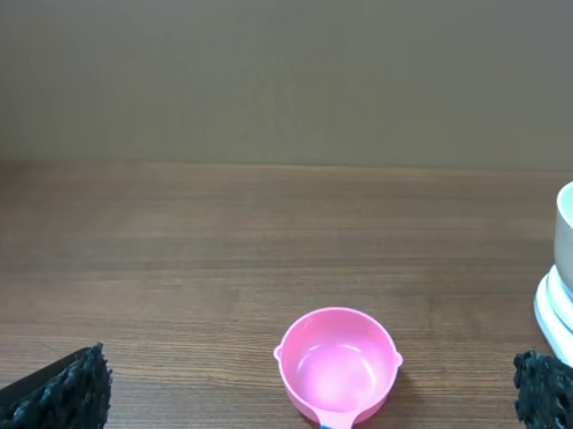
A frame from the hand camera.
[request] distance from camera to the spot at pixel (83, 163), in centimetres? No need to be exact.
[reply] 64 cm.
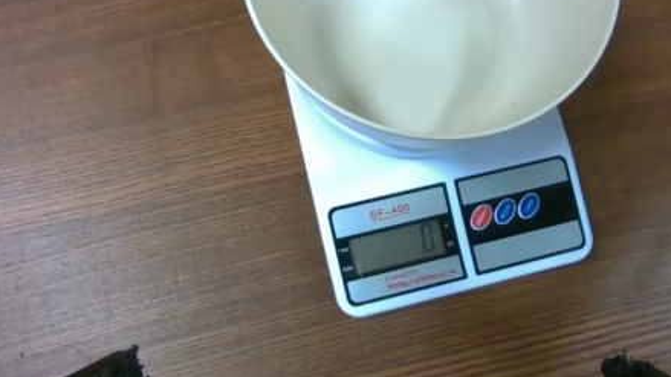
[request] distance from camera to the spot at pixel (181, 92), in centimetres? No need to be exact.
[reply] 31 cm.
